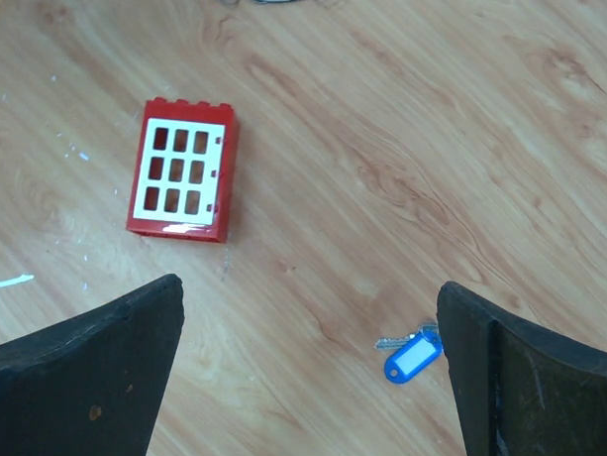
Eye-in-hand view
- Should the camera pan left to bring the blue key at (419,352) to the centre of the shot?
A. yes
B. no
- B
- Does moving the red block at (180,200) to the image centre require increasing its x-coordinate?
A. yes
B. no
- A
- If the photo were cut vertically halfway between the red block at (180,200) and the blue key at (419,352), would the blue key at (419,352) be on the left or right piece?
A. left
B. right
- B
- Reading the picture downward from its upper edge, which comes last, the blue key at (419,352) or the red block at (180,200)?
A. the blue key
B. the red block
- A
